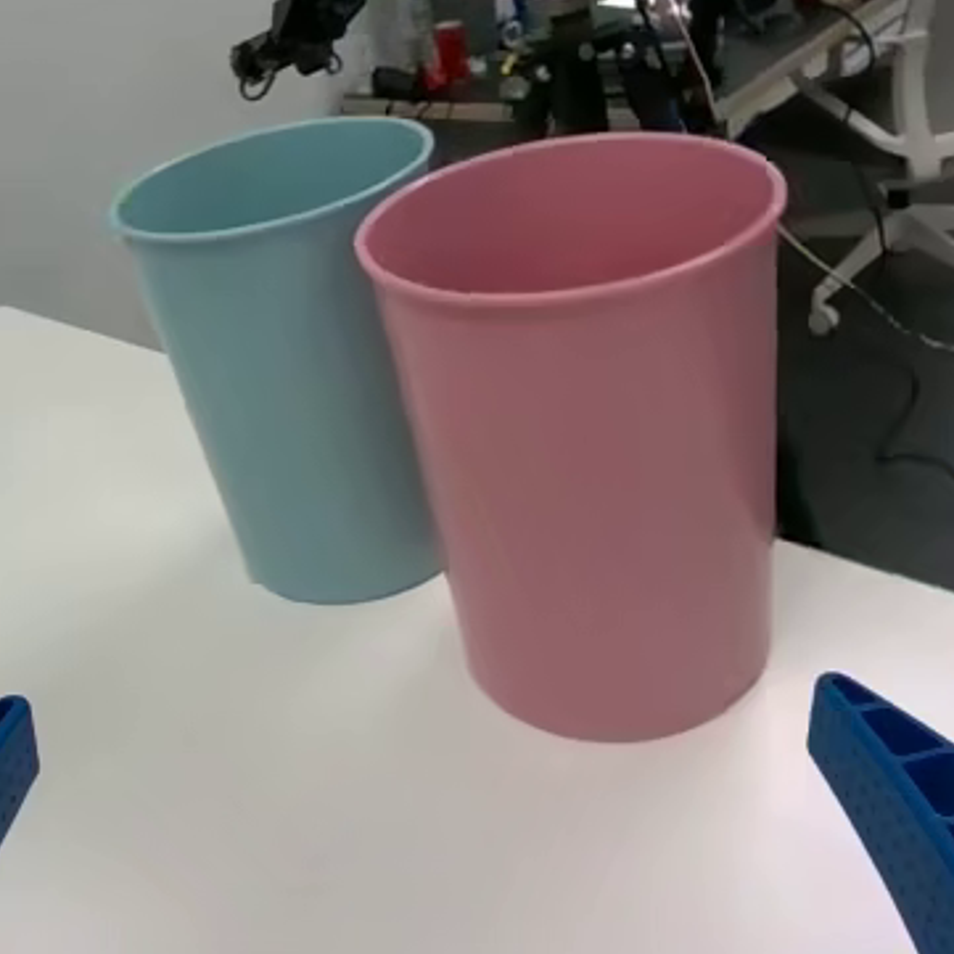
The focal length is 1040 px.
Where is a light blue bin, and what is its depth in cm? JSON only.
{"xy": [297, 366], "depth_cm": 48.6}
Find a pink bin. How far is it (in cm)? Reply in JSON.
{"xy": [587, 442], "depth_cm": 36.7}
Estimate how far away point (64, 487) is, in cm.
72.9
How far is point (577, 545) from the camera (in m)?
0.394
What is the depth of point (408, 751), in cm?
47.2
